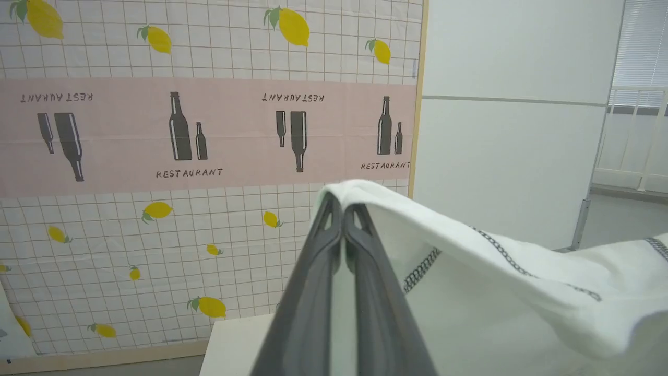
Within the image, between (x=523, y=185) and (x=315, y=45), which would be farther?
(x=523, y=185)

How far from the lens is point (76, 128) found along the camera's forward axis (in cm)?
63.4

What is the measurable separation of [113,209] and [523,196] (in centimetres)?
167.9

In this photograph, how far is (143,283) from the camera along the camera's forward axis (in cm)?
77.6

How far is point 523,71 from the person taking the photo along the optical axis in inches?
41.95

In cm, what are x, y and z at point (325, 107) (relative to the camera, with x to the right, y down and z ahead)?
(-2.0, -21.2, 76.3)

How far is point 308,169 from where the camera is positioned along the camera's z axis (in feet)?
2.624

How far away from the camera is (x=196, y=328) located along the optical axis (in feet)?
2.804

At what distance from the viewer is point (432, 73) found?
97.6cm

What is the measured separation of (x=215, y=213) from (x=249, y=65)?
437 mm

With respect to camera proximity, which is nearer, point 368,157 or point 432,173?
point 368,157

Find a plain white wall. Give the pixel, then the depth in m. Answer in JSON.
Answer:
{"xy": [512, 156], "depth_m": 1.188}

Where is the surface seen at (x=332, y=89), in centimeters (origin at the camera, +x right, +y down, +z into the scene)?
(0.1, -26.3, 75.4)

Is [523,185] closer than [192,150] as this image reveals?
No

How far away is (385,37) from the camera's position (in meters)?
0.751

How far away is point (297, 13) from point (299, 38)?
61 mm

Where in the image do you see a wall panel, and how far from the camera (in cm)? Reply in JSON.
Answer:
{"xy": [157, 130], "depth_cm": 67.9}

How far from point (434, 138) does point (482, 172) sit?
1.026 feet

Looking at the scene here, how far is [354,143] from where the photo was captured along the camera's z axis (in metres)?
0.810
